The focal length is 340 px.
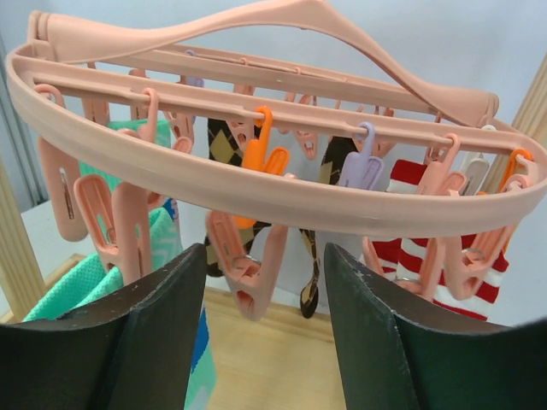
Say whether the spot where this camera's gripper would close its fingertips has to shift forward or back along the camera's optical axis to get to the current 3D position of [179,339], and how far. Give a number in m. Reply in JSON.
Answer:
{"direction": "back", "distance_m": 0.044}

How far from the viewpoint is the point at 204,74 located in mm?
264

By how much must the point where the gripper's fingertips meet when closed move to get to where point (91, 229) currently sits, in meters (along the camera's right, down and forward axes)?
(-0.080, -0.010, 0.003)

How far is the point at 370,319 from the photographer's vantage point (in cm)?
8.4

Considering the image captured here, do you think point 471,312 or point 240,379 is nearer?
point 471,312

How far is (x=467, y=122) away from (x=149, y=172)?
23.6 centimetres

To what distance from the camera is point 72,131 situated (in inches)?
4.53

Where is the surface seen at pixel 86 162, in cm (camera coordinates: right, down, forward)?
(-6.6, -1.6, 11.8)

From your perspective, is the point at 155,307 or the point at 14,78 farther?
the point at 14,78

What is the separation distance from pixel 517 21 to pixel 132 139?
1.348 ft

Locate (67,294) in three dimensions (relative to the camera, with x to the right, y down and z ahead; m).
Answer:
(-0.104, 0.043, 0.166)

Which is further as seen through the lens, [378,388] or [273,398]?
[273,398]

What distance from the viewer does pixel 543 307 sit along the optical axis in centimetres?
45.0

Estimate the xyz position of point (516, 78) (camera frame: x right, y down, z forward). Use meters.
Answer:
(0.262, -0.140, 0.356)

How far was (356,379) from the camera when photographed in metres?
0.096

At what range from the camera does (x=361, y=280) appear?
10.2cm

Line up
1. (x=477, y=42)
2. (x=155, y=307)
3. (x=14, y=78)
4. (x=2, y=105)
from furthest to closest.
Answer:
(x=2, y=105)
(x=477, y=42)
(x=14, y=78)
(x=155, y=307)

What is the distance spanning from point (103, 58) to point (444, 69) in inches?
13.88

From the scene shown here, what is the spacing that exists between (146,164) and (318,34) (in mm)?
375

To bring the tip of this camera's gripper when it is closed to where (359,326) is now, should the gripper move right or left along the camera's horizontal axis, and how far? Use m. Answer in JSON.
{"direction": "right", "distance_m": 0.028}

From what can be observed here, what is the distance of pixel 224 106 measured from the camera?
19.2 cm

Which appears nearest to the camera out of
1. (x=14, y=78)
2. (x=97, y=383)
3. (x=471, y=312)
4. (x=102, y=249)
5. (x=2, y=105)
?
(x=97, y=383)

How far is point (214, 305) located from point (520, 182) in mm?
482

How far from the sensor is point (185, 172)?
108 millimetres

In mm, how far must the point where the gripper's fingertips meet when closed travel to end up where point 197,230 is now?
540

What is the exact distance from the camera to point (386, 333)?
7.2 cm

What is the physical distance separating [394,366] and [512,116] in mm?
411
